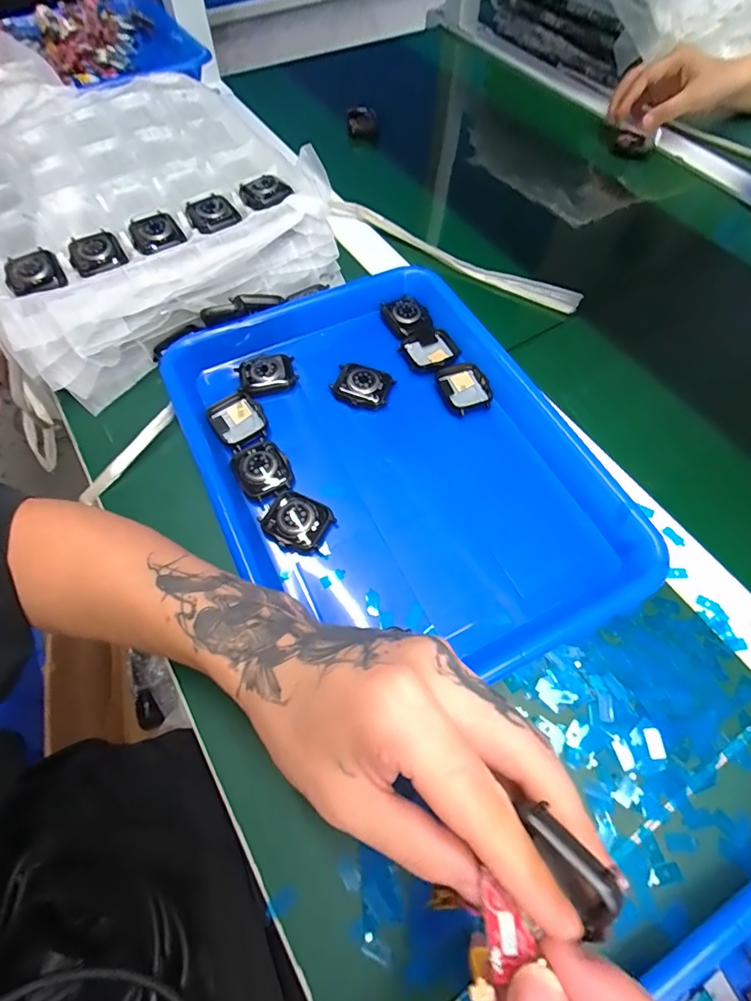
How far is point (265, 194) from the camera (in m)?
0.40
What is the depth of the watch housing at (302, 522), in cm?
32.7
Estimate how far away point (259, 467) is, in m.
0.34
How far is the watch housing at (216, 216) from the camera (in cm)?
40.0
